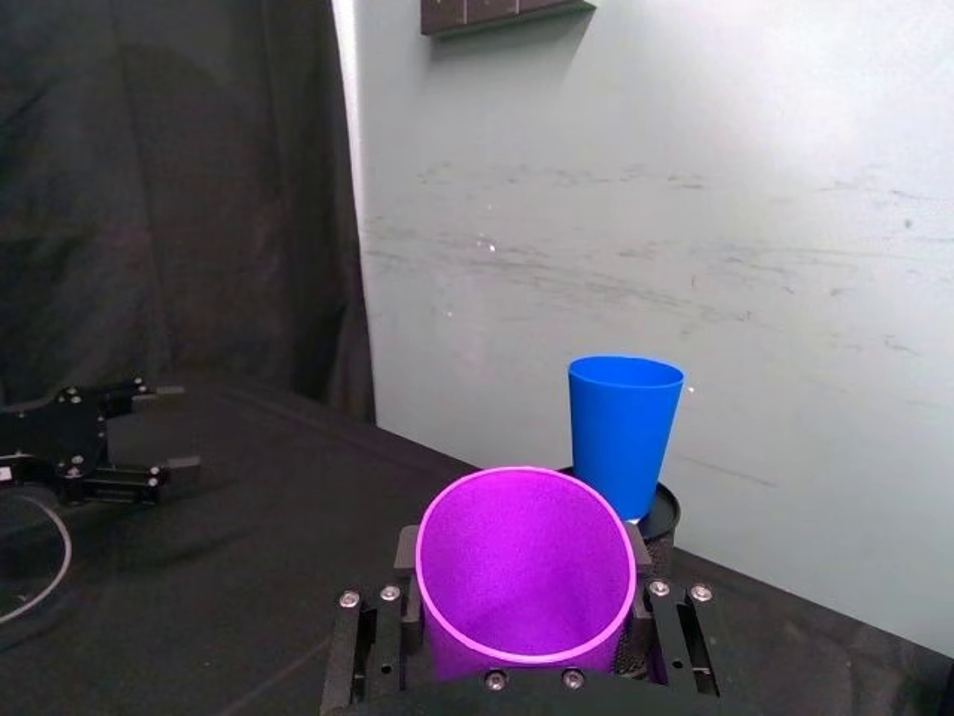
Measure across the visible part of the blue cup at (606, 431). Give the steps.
Physical size ~ 5.2 cm
Opposite edges: (572, 423), (666, 446)
Apparent size = sqrt((666 - 572)**2 + (446 - 423)**2) = 97 px
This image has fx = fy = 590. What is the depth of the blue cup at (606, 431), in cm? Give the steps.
Depth = focal length * physical size / apparent size = 590 * 5.2 / 97 = 31.6 cm
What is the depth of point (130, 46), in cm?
73.9
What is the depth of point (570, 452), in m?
0.866
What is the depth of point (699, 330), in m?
0.696
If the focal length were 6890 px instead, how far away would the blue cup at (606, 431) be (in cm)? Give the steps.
Depth = focal length * physical size / apparent size = 6890 * 5.2 / 97 = 369.4 cm
